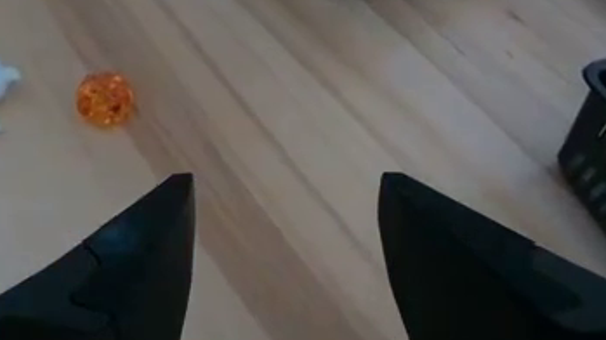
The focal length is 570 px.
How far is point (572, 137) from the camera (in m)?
0.231
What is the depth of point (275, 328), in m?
0.196
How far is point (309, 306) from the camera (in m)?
0.202
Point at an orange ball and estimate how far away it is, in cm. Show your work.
Location: (106, 99)
Endpoints: (75, 99), (134, 99)
Apparent size = 134 − 75 = 59 px
Real size ≈ 2.5 cm
Distance from the camera = focal length × real size ÷ apparent size = 570 × 2.5 ÷ 59 = 24.2 cm
